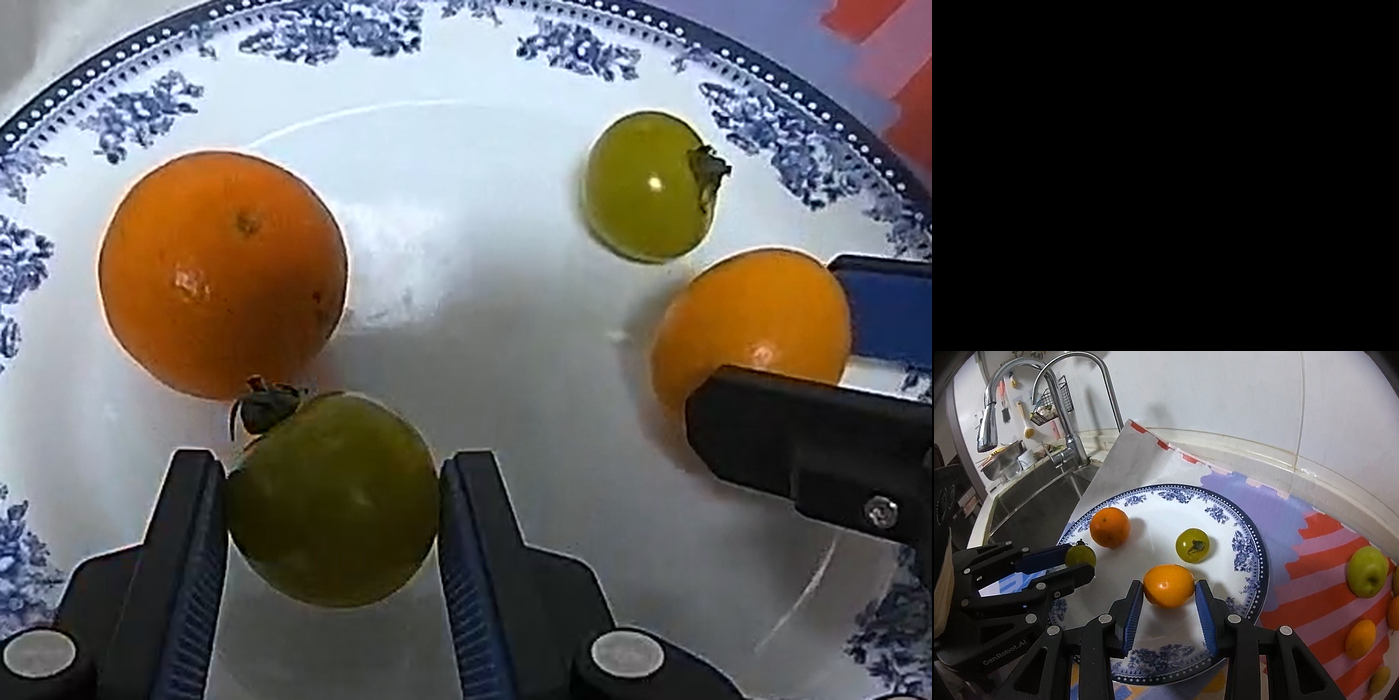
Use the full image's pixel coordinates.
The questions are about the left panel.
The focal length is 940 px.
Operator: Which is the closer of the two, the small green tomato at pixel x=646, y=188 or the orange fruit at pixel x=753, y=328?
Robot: the orange fruit
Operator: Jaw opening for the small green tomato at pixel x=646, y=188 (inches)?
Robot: 1.0 inches
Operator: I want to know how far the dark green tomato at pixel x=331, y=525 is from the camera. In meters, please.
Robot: 0.112 meters
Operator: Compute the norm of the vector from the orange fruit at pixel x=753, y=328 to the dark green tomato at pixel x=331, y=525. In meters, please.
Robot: 0.074 meters
